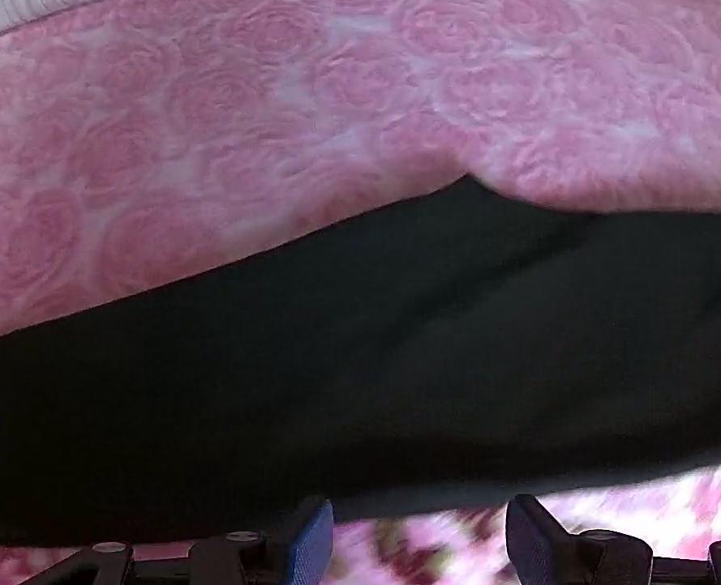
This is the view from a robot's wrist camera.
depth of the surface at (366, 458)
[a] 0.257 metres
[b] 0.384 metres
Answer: [b]
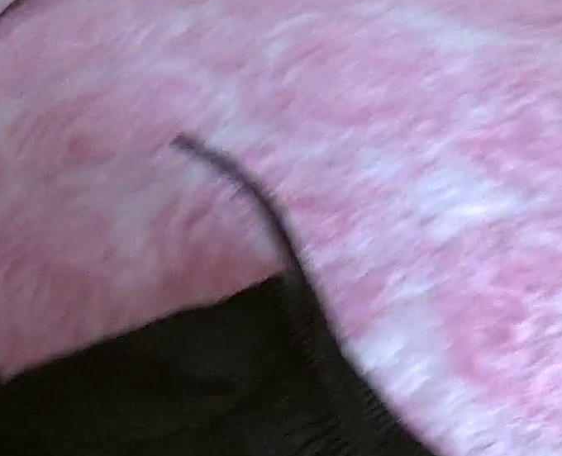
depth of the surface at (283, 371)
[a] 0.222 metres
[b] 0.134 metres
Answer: [a]
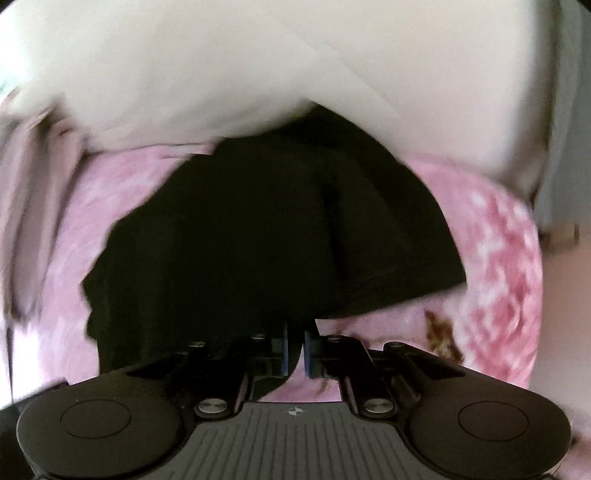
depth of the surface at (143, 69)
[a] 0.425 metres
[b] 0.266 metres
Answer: [b]
